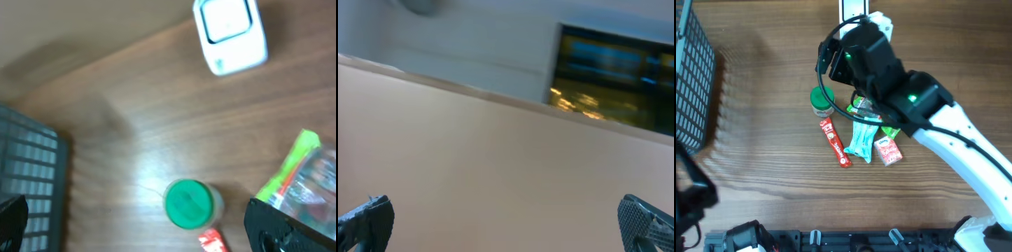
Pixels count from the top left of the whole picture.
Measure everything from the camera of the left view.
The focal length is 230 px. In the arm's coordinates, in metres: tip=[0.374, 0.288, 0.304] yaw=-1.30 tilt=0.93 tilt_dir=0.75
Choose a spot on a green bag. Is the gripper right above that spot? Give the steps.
Green bag: pixel (313, 174)
Going straight down, the gripper lands at: (244, 211)
Error right in the image ≈ 0.092 m
Error up in the image ≈ 0.043 m
Image right, in the arm's axes = (cos(yaw), sin(yaw)) = (cos(-1.30), sin(-1.30)) = (0.267, -0.964)
Image up, in the arm's axes = (-sin(yaw), cos(yaw)) = (0.964, 0.267)
Move = error right · image right + error up · image up = 0.092 · (0.267, -0.964) + 0.043 · (0.964, 0.267) = (0.066, -0.077) m
Target = tip + move = (0.374, 0.288) + (0.066, -0.077) = (0.440, 0.211) m
Distance to move = √(0.066² + (-0.077)²) = 0.101 m
Lined up (within 0.02 m)? 0.101 ≥ 0.02, so no
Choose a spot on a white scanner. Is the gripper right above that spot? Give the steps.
White scanner: pixel (230, 34)
Going straight down, the gripper lands at: (244, 211)
Error right in the image ≈ 0.029 m, ignoring height (the point only appears left of the landing spot because of the viewpoint)
Error up in the image ≈ 0.267 m
Image right, in the arm's axes = (cos(yaw), sin(yaw)) = (cos(-1.30), sin(-1.30)) = (0.267, -0.964)
Image up, in the arm's axes = (-sin(yaw), cos(yaw)) = (0.964, 0.267)
Move = error right · image right + error up · image up = 0.029 · (0.267, -0.964) + 0.267 · (0.964, 0.267) = (0.265, 0.043) m
Target = tip + move = (0.374, 0.288) + (0.265, 0.043) = (0.639, 0.331) m
Distance to move = √(0.265² + 0.043²) = 0.268 m
Lined up (within 0.02 m)? 0.268 ≥ 0.02, so no
